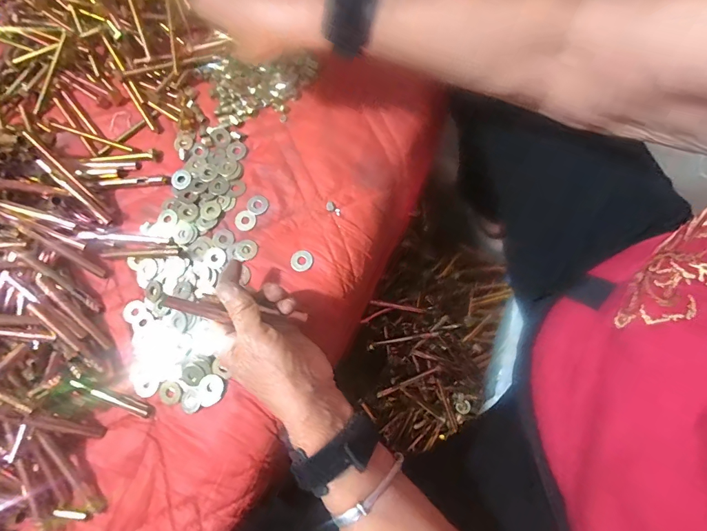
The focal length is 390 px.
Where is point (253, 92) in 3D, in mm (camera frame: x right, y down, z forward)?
(-114, -197, 443)

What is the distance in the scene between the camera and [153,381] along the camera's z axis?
363 millimetres

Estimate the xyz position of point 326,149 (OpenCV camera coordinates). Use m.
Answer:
(-0.028, -0.123, 0.410)

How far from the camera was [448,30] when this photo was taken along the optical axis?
28.0 centimetres

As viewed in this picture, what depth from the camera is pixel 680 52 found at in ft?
0.700

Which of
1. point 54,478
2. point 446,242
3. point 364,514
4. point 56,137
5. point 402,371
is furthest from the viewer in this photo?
point 446,242

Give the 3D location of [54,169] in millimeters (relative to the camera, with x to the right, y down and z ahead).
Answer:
(-302, -97, 393)

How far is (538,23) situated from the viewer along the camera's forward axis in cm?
26.2

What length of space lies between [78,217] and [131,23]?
22.8 centimetres

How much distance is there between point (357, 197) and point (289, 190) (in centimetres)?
7.2

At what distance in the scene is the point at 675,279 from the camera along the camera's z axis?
9.14 inches

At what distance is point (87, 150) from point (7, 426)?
288mm

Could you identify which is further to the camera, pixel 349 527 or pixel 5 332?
pixel 5 332

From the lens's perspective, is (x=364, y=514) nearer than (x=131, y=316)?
Yes

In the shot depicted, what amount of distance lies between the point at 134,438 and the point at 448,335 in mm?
451

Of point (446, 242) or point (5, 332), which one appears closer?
point (5, 332)

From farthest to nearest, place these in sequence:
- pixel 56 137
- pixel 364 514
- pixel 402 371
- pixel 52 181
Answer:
pixel 402 371 > pixel 56 137 > pixel 52 181 > pixel 364 514

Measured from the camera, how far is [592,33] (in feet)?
0.813

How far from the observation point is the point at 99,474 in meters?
0.341

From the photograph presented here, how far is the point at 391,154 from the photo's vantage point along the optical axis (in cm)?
41.4

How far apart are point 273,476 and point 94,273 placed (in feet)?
0.873

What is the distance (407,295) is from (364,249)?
249 millimetres

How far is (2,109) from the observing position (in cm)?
44.4
